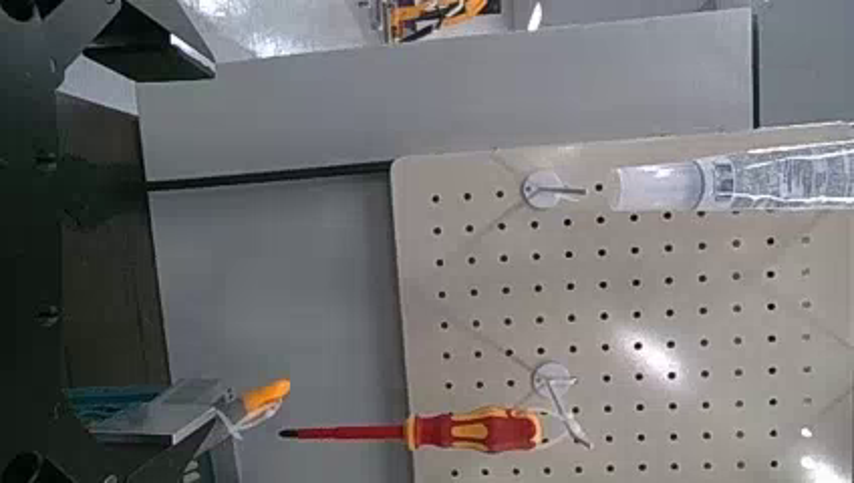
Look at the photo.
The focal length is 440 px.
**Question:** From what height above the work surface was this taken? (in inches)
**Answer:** 16.7

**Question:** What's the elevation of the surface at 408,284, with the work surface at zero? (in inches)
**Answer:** 1.2

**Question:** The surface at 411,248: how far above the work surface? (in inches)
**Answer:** 1.1

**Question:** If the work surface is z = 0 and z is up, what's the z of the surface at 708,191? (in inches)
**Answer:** 5.2

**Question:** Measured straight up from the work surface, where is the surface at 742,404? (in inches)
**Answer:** 1.2

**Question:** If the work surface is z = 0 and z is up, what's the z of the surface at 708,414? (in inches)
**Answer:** 1.2

